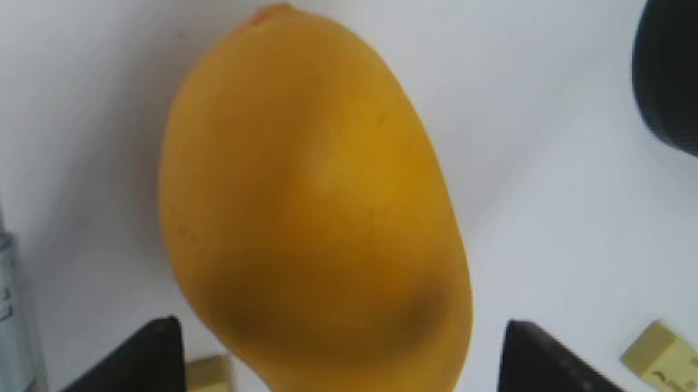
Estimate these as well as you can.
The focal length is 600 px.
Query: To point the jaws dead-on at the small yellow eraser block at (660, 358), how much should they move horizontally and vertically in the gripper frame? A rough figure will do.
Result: right by 12 centimeters, then down by 6 centimeters
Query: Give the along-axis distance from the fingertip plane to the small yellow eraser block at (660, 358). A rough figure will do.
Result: 9 centimeters
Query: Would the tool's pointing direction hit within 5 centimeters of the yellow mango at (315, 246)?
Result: yes
